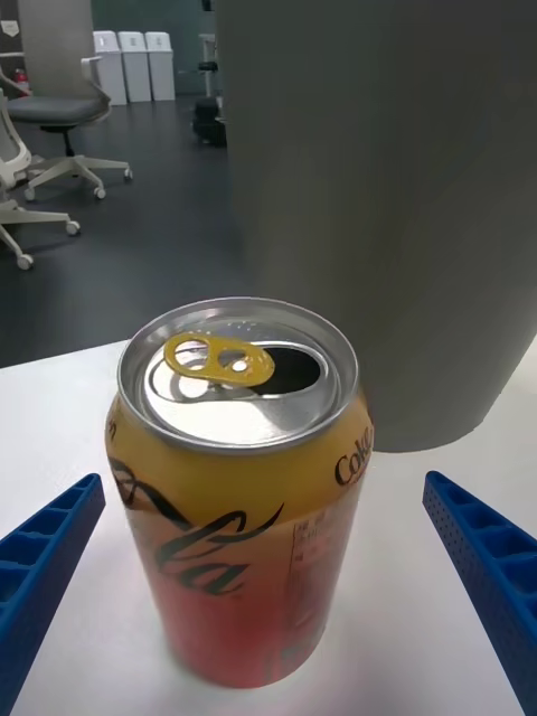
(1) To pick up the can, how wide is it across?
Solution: 58 millimetres.
